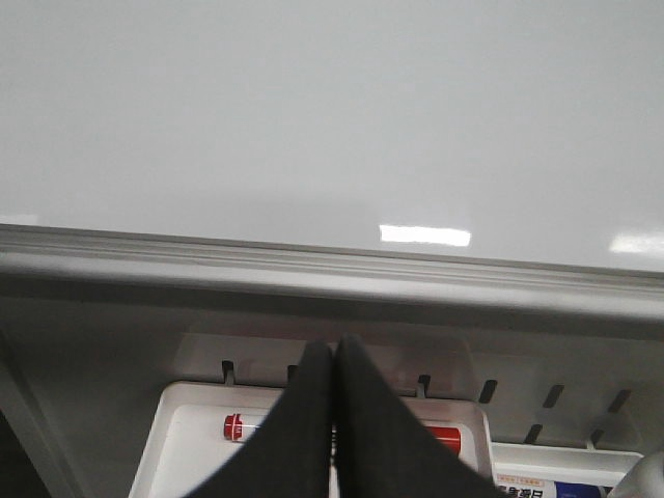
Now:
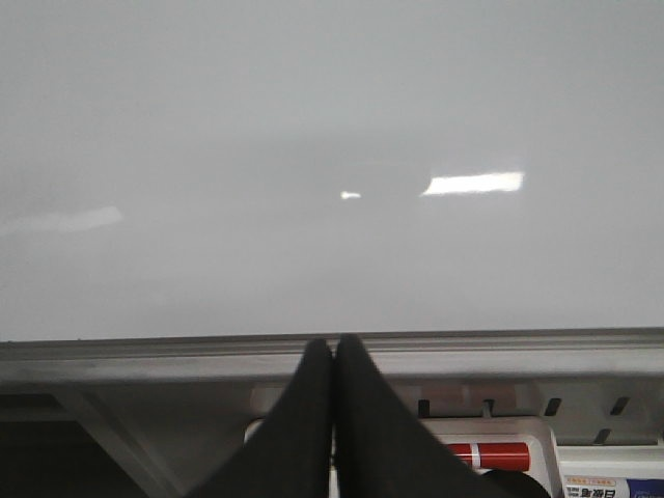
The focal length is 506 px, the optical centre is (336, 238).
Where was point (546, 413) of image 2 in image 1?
[480, 399]
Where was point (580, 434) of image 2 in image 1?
[512, 431]
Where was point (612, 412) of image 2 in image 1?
[545, 404]
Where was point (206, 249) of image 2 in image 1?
[154, 142]
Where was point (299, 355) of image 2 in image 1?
[239, 262]
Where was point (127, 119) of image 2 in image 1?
out of view
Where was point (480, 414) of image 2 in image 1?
[415, 394]
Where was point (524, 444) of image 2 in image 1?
[456, 428]
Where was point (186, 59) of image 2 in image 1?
out of view
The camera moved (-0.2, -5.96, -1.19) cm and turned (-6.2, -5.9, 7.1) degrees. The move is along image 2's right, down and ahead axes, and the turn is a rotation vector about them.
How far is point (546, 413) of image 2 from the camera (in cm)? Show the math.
Same point in image 1: (480, 399)
Lens distortion: small
With the camera's turn undone = (480, 399) rotated by (6.2, 5.9, -7.1) degrees = (549, 323)
Disparity in y = 323 - 413 = -90 px
Pixels from centre = 323 - 238 = 85 px
Depth = (focal length · move down - pixels from centre · move ahead) / disparity = (506 · (-5.96) - 85 · (-1.19)) / (-90) = (-3015.76 - (-101.15)) / (-90) = -2914.61 / (-90) = 32.4 cm
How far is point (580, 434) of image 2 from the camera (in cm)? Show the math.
Same point in image 1: (512, 431)
Lens distortion: small
With the camera's turn undone = (512, 431) rotated by (6.2, 5.9, -7.1) degrees = (586, 351)
Disparity in y = 351 - 434 = -83 px
Pixels from centre = 351 - 238 = 113 px
Depth = (focal length · move down - pixels from centre · move ahead) / disparity = (506 · (-5.96) - 113 · (-1.19)) / (-83) = (-3015.76 - (-134.47)) / (-83) = -2881.29 / (-83) = 34.7 cm
